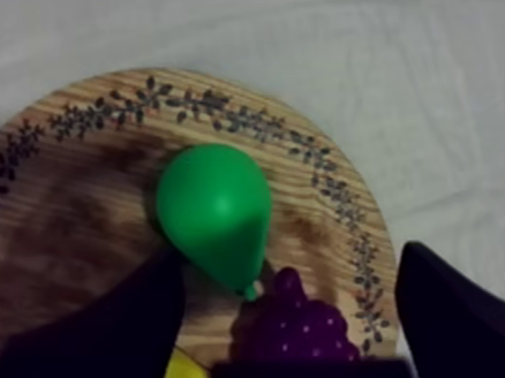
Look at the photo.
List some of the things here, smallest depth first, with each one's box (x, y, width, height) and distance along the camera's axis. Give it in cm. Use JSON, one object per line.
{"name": "green toy pear", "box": [156, 144, 115, 157], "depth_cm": 23.1}
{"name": "purple toy grapes", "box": [246, 267, 114, 94], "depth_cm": 25.0}

